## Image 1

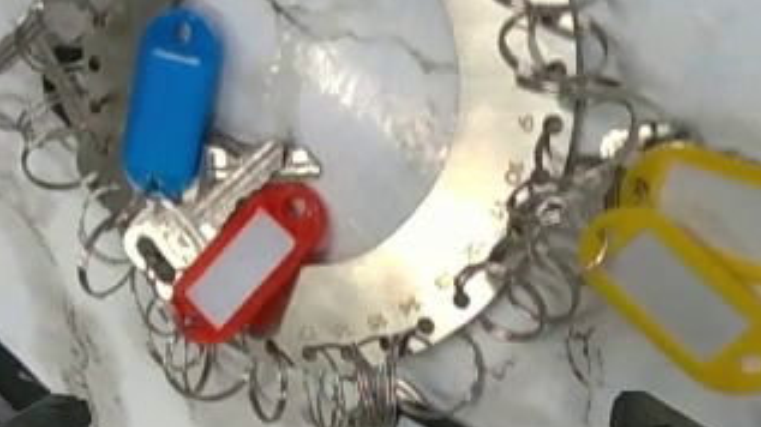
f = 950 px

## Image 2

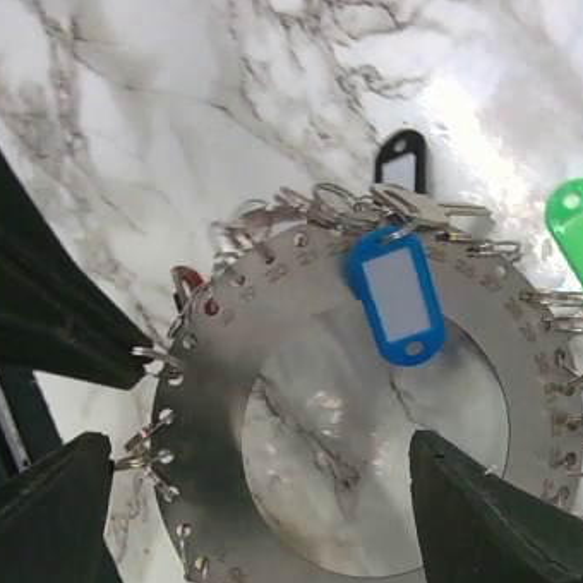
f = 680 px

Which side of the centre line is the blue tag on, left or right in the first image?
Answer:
Left.
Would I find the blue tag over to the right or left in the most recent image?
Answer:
Right.
